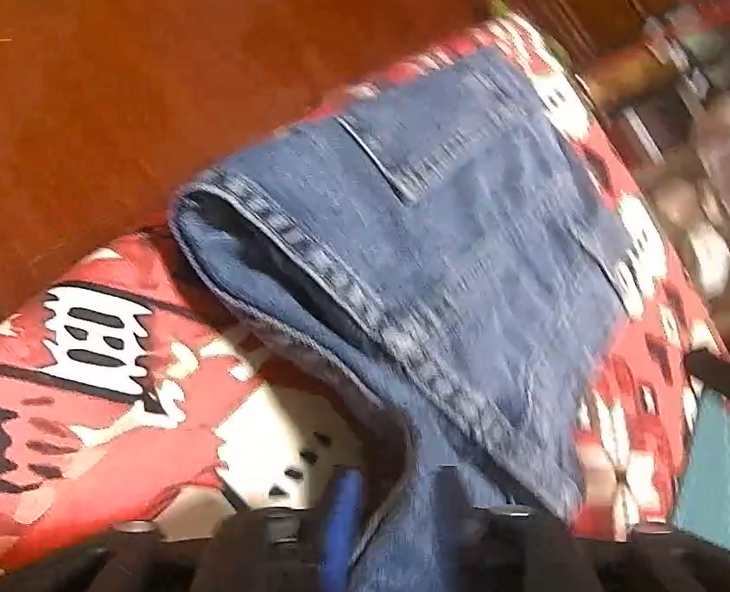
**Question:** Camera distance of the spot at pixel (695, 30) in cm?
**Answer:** 147.4 centimetres

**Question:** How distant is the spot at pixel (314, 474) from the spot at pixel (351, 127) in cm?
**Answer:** 13.6 centimetres

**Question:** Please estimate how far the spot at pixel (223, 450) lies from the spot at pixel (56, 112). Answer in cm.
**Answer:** 69.6 centimetres

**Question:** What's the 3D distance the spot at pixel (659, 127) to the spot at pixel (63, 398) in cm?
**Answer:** 204.1 centimetres

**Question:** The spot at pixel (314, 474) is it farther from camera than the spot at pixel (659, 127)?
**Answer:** No

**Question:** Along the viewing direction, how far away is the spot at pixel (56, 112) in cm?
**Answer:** 74.0 centimetres

